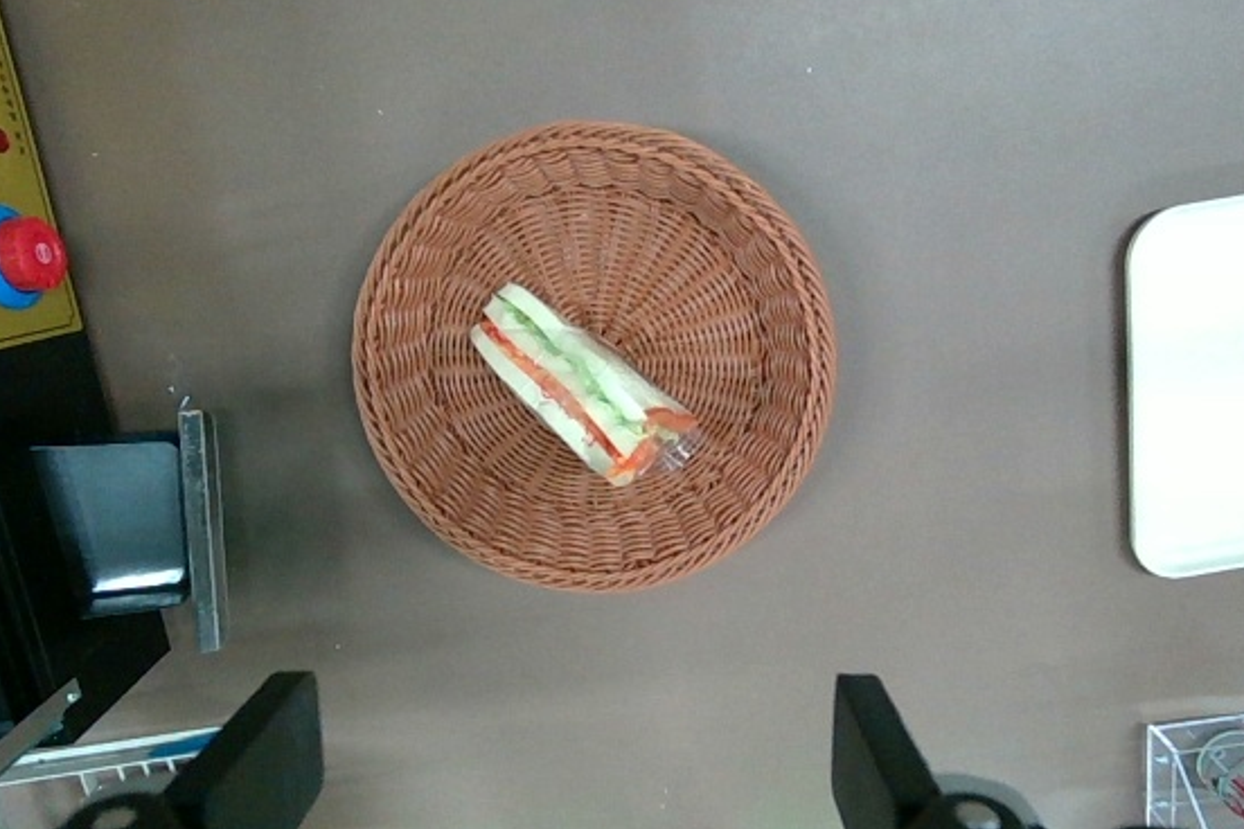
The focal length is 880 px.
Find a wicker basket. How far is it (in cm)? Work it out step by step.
Location: (629, 226)
Endpoints: (354, 357), (834, 357)
Size in pixels = 834 - 354 = 480 px
Real size ≈ 29.1 cm
Depth = focal length * real size / size in pixels = 880 * 29.1 / 480 = 53.4 cm
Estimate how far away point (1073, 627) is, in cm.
64.7
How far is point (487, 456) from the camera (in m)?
0.59
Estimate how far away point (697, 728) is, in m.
0.67
